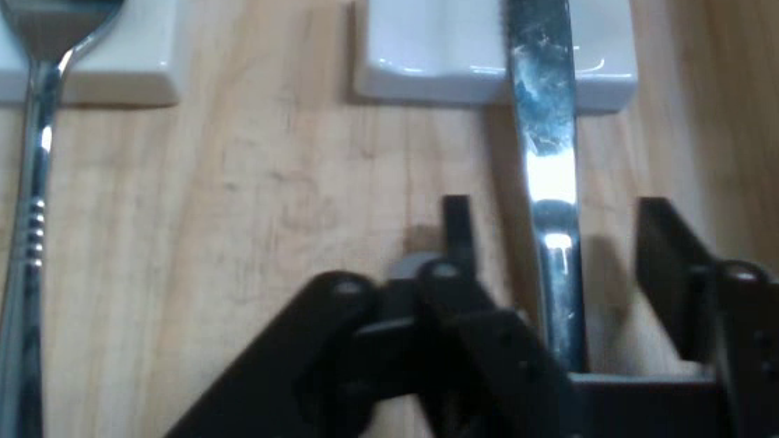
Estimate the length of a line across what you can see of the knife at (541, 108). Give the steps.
Physical size ~ 1.5 cm
Edges: (515, 111), (575, 106)
Size in the image = sqrt((575 - 515)**2 + (111 - 106)**2) = 60 px
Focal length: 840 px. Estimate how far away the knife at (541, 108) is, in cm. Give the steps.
Depth = focal length * physical size / size in the image = 840 * 1.5 / 60 = 21.0 cm
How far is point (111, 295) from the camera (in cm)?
19.6
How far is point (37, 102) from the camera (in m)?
0.20
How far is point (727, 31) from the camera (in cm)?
25.0
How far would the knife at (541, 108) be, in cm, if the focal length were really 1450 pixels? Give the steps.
Depth = focal length * physical size / size in the image = 1450 * 1.5 / 60 = 36.2 cm
